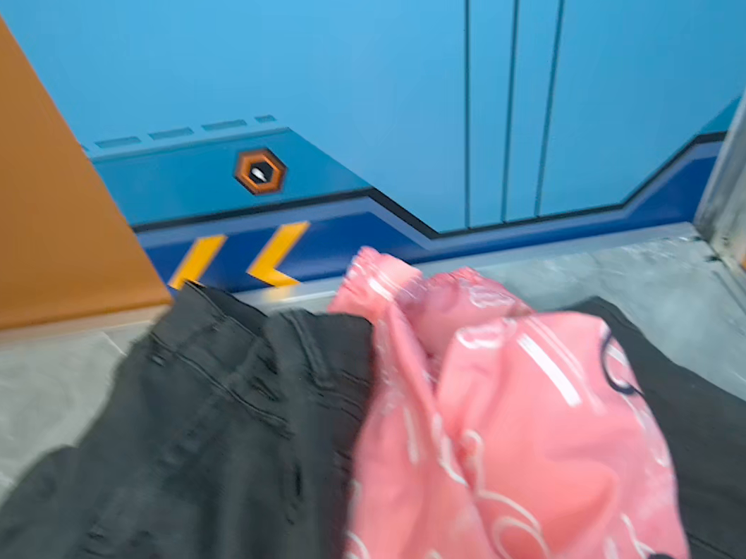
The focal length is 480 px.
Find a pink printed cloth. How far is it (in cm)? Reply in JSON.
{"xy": [515, 502], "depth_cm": 18.4}
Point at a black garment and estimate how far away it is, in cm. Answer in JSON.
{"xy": [205, 472], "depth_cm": 31.1}
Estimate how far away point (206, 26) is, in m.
0.341
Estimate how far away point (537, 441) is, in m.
0.188
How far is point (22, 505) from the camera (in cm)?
30.1
